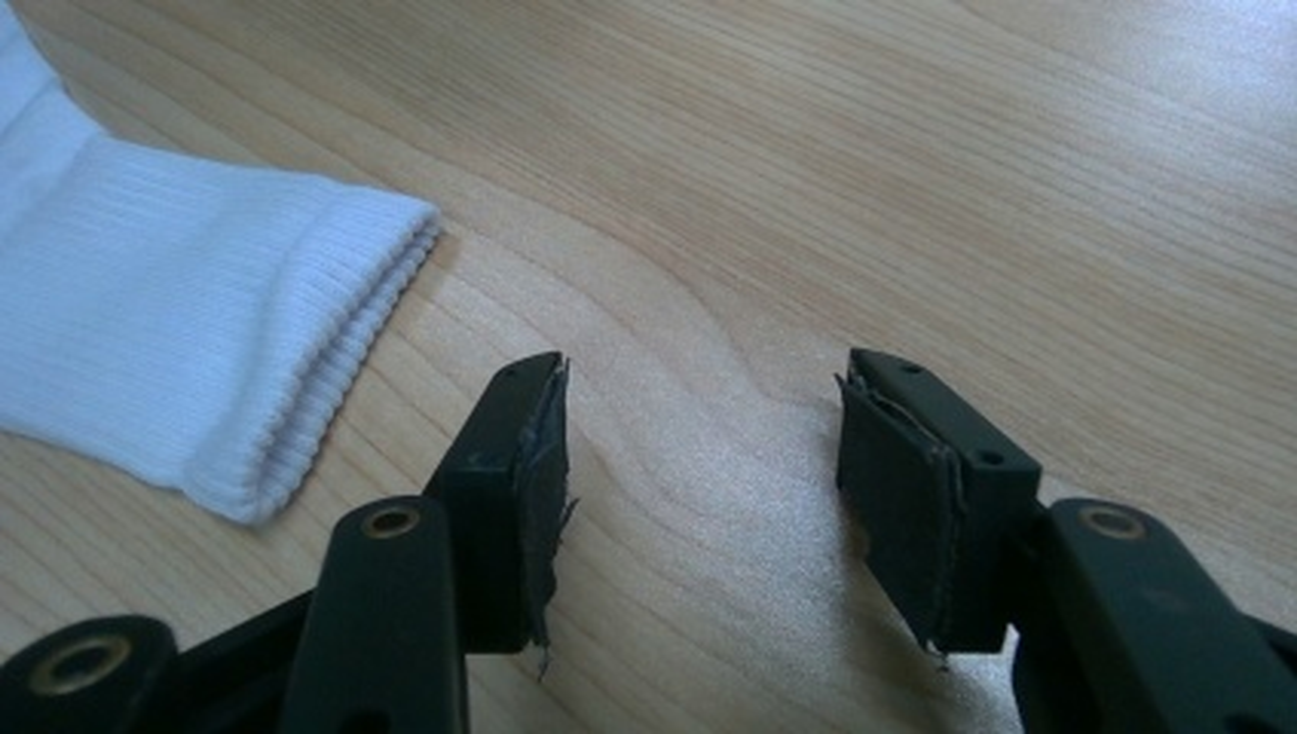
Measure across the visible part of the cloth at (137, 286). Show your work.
Actual size: about 7.0 cm
Edge pixels: (63, 444), (198, 159)
Size in the image = sqrt((198 - 63)^2 + (444 - 159)^2) = 315 px
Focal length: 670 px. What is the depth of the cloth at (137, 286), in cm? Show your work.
Distance = focal length * actual size / size in the image = 670 * 7.0 / 315 = 14.9 cm
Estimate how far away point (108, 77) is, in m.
0.18
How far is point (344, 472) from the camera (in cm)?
12.3
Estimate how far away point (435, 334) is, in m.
0.13
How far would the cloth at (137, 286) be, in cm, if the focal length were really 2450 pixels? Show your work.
Distance = focal length * actual size / size in the image = 2450 * 7.0 / 315 = 54.4 cm
